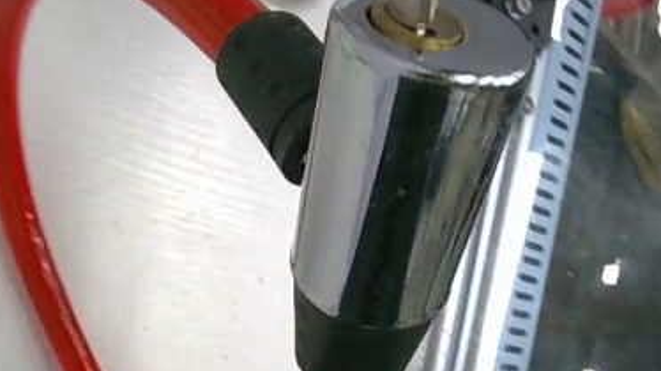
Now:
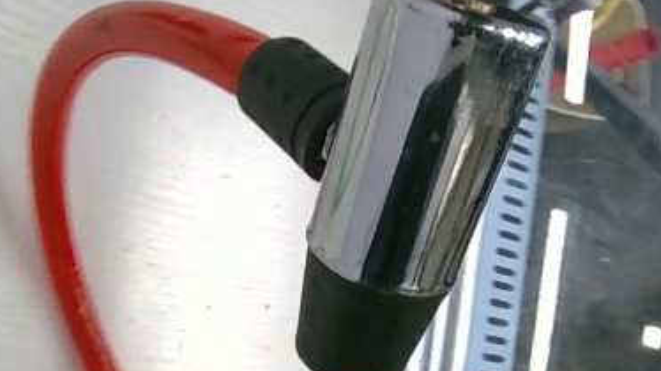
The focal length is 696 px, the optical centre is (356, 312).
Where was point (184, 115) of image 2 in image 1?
hidden
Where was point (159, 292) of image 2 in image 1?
[214, 264]
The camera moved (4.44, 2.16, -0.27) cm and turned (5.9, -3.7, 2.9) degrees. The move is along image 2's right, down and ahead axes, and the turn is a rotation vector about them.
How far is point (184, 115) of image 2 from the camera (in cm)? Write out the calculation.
Same point in image 1: hidden, so can't triangulate
Depth ≈ 30.7 cm
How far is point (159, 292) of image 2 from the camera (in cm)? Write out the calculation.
Same point in image 1: (214, 264)
Lens distortion: small
With the camera's turn undone = (214, 264) rotated by (-5.9, 3.7, -2.9) degrees = (260, 342)
Shift in x = 260 - 159 = 101 px
Pixels from centre = 260 - 356 = -96 px
Depth = (focal length · move right - pixels from centre · move ahead) / shift = (696 · 4.44 - (-96) · (-0.27)) / 101 = (3090.24 - 25.92) / 101 = 3064.32 / 101 = 30.3 cm
